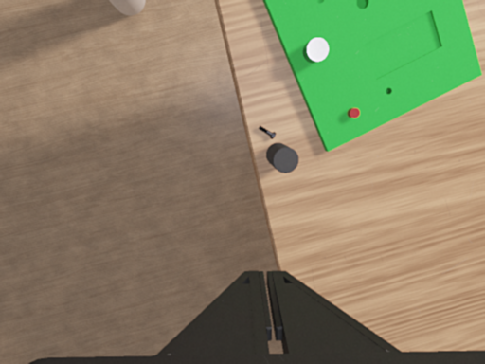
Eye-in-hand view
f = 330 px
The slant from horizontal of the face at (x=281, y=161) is 0 degrees.
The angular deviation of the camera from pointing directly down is 15 degrees.
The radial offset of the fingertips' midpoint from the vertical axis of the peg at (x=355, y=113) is 0.158 m.
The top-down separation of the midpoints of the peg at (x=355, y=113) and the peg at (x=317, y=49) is 0.083 m.
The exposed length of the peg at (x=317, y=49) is 0.017 m.
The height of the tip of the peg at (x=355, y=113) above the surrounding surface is 0.009 m.
